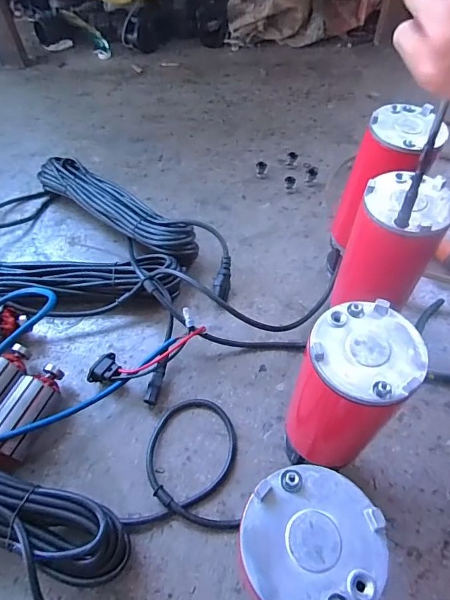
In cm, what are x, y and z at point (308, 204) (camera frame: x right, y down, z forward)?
(13.9, -16.1, 71.4)

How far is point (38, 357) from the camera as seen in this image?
0.558 meters

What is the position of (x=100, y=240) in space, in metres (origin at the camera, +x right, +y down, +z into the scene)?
(-0.201, -0.096, 0.676)

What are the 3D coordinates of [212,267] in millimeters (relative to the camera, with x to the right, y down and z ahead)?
(-20, -49, 643)

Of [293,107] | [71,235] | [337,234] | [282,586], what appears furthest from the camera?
[293,107]

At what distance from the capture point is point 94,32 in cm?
104.8

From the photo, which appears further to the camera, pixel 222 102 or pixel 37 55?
pixel 37 55

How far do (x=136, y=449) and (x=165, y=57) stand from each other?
36.50 inches

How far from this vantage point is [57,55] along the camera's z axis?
41.50 inches

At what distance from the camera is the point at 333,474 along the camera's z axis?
0.240 metres

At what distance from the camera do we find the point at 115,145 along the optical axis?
2.682 ft

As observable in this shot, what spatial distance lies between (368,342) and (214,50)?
1.016 metres

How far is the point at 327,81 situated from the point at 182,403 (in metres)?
0.799

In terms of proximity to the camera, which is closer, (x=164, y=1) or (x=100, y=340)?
(x=100, y=340)

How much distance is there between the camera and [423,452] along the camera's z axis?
479mm

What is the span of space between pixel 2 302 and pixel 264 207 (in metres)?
0.424

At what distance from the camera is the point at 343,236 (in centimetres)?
55.0

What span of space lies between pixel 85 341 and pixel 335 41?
0.942 m

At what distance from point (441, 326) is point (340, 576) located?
443mm

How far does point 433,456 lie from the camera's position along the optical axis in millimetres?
476

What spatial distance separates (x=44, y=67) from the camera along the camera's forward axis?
1.026 meters

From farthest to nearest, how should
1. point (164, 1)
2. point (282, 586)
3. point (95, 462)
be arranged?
point (164, 1), point (95, 462), point (282, 586)
